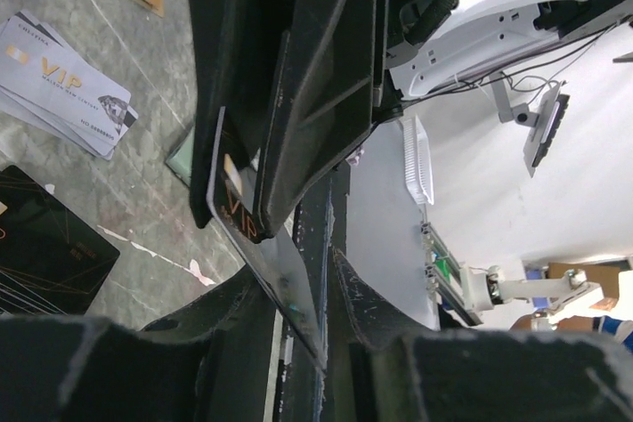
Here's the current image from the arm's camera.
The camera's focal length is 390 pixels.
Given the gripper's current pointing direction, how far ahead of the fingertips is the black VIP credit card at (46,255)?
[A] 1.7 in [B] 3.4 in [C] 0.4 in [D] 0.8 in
A

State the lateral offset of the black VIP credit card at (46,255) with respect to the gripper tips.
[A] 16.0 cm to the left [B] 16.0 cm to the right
A

